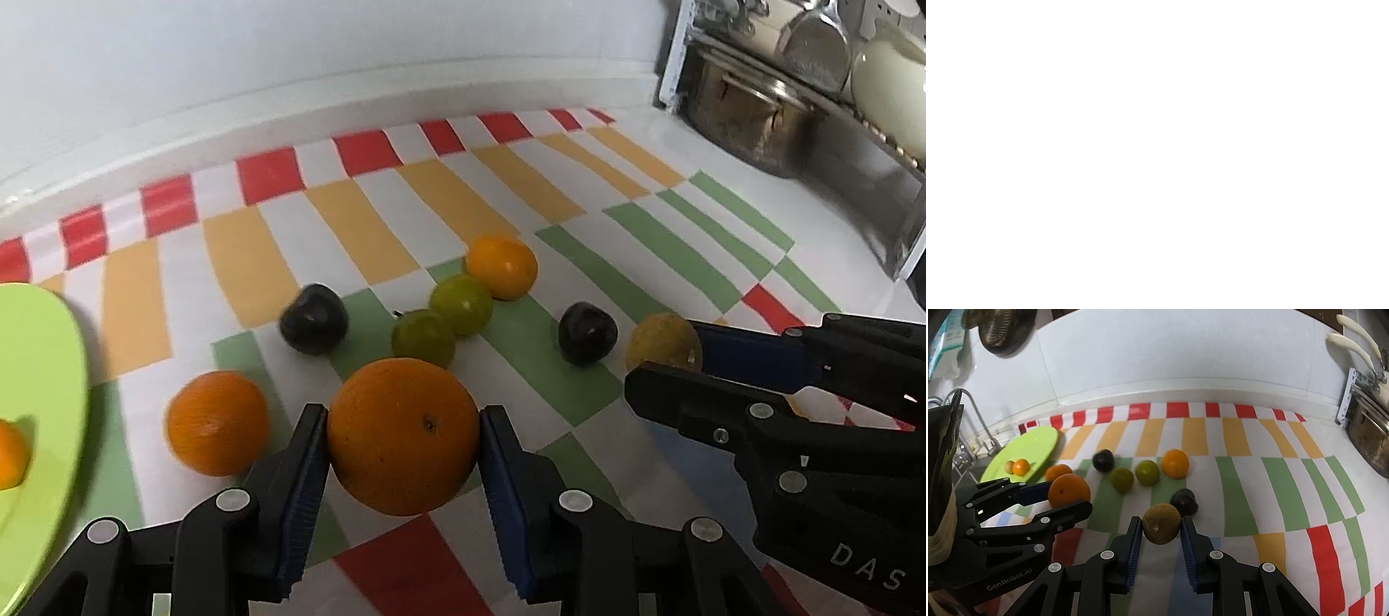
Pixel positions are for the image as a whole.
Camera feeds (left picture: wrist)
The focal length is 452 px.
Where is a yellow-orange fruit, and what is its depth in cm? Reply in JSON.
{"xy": [502, 267], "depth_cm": 21.3}
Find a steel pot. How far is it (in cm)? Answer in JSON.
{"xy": [749, 121], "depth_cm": 37.5}
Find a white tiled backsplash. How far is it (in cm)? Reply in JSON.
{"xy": [299, 11], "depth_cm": 25.9}
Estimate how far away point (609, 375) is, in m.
0.19
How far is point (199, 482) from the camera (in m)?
0.15
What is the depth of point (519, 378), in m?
0.19
